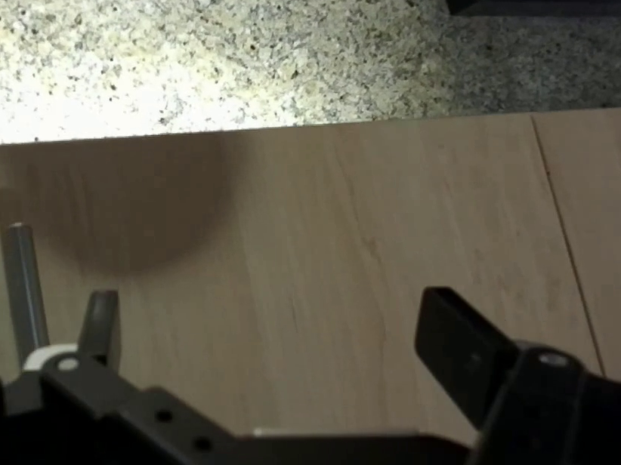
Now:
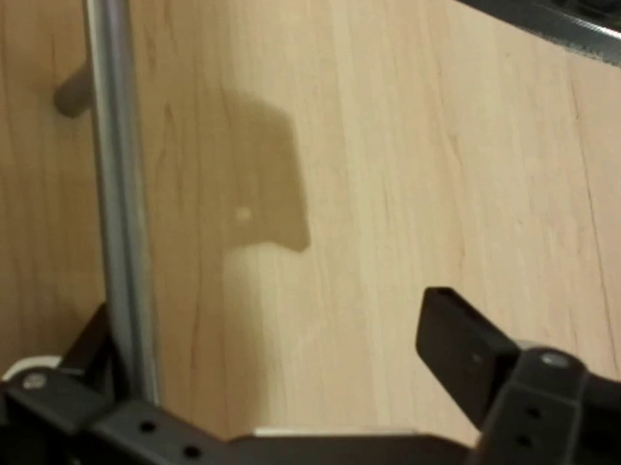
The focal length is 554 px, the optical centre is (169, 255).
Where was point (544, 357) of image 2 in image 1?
on the gripper
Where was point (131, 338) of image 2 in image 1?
moved
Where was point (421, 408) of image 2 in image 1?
out of view
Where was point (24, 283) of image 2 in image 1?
hidden
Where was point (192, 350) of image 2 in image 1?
hidden
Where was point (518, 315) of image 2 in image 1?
hidden
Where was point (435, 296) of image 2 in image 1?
on the gripper
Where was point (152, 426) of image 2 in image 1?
on the gripper
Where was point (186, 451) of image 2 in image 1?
on the gripper
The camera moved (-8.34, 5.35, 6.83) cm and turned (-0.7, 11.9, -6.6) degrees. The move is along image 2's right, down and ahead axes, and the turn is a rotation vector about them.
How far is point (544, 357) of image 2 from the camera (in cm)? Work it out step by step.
Match in image 1: it moves with the camera, so can't triangulate
Depth ~ 11.8 cm
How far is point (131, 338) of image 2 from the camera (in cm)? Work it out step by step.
Match in image 1: it moved, so can't triangulate
Depth ~ 13.3 cm
